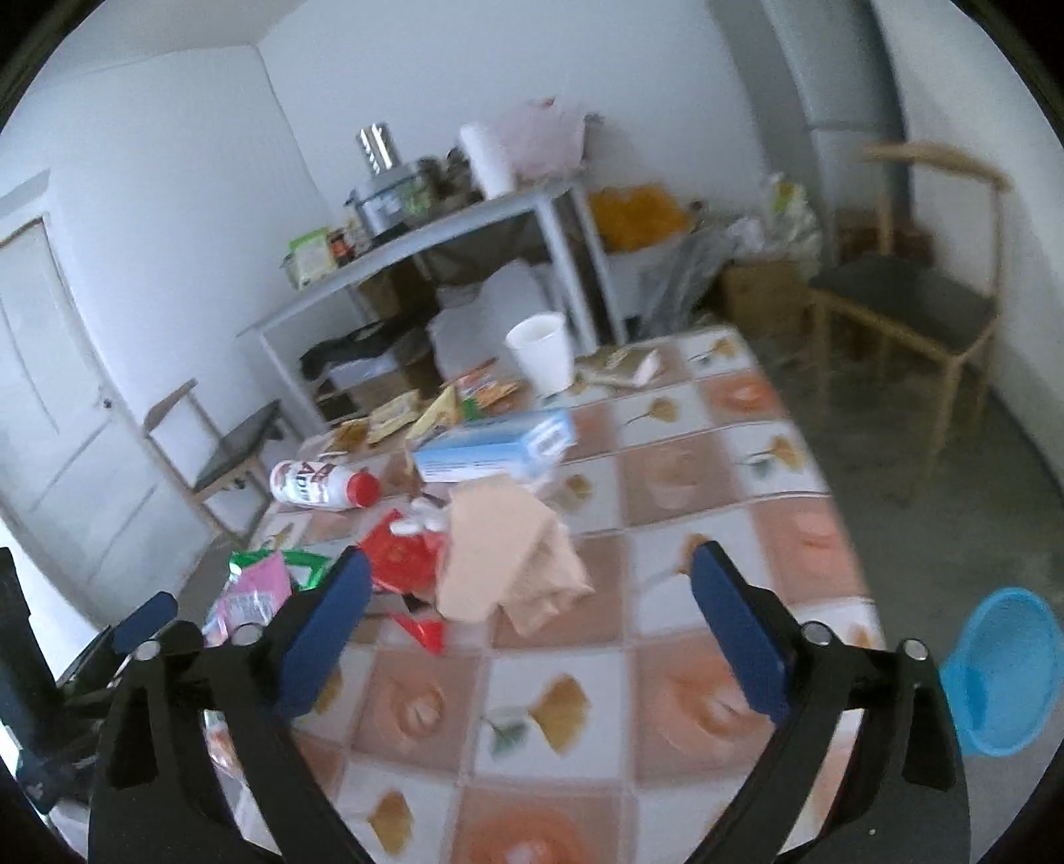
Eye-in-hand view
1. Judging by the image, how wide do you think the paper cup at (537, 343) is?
Maybe 6.9 centimeters.
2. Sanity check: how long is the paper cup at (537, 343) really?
10.4 centimeters.
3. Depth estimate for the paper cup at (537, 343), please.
Its depth is about 47.3 centimeters.
